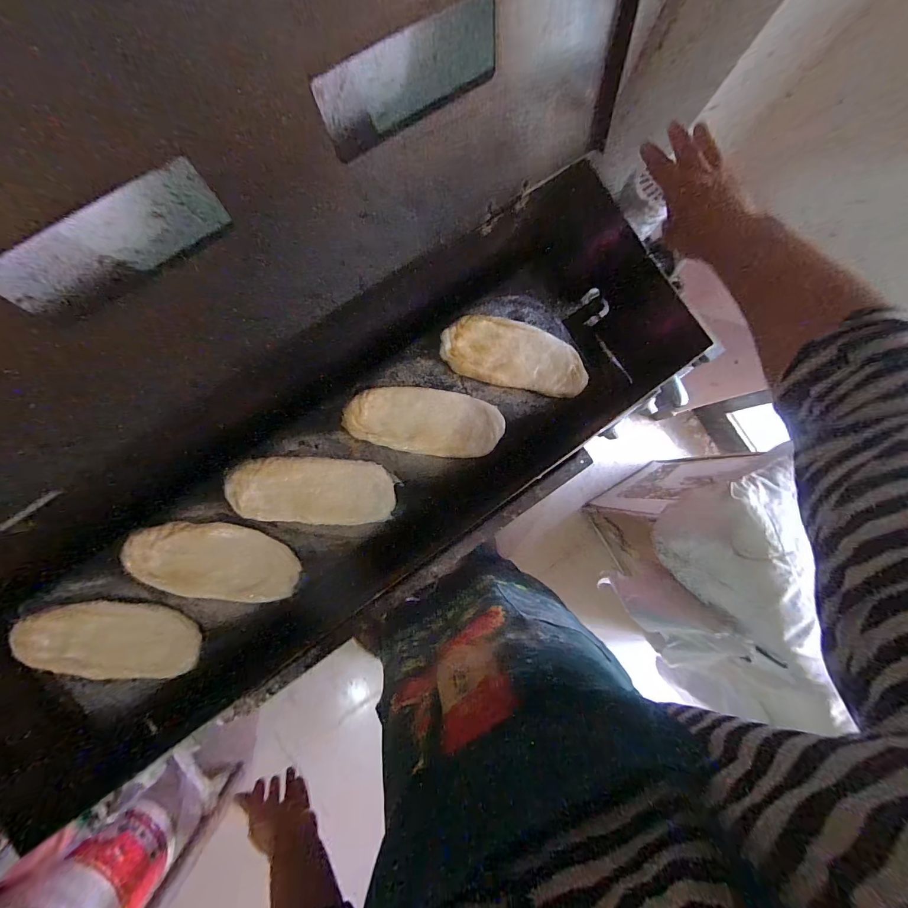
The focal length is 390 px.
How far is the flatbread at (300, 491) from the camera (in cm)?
47.2
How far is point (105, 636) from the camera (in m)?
0.44
